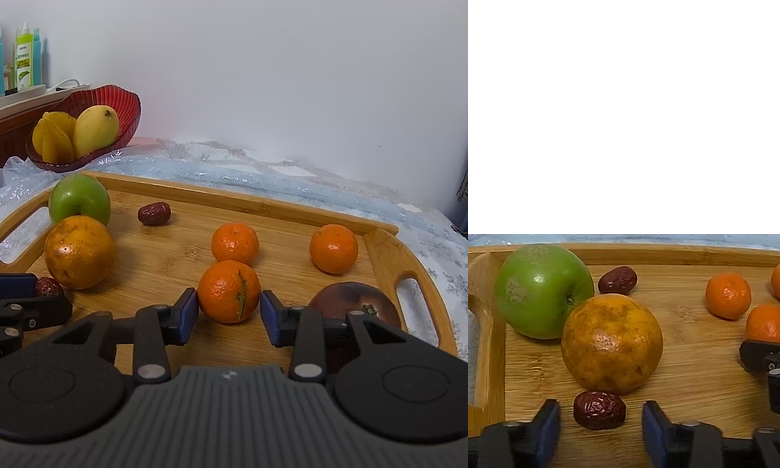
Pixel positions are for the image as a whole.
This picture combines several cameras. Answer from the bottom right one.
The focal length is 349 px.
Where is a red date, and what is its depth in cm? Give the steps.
Pixel: (599, 410)
Endpoints: (573, 410), (625, 411)
Size in pixels = sqrt((625 - 573)**2 + (411 - 410)**2) = 52 px
Actual size ~ 2.5 cm
Distance = focal length * actual size / size in pixels = 349 * 2.5 / 52 = 16.8 cm
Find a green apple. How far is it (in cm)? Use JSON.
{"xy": [543, 290], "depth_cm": 18.8}
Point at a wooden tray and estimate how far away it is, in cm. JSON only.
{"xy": [474, 291], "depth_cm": 21.8}
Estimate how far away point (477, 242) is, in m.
0.317
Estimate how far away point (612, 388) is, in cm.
16.9
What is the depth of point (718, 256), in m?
0.324
